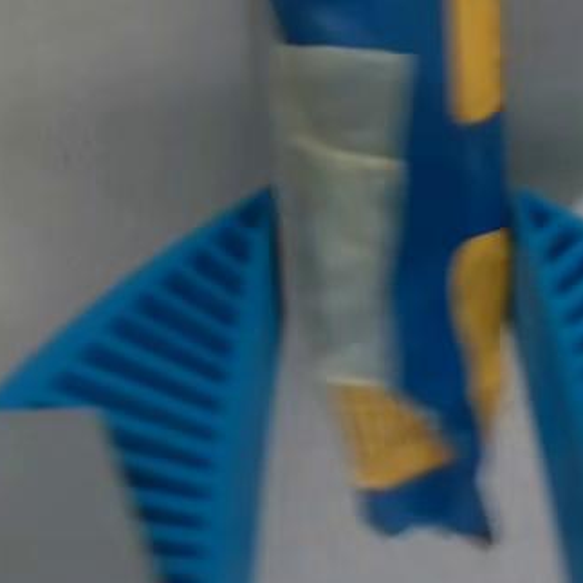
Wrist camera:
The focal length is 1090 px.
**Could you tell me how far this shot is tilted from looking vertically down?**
27 degrees

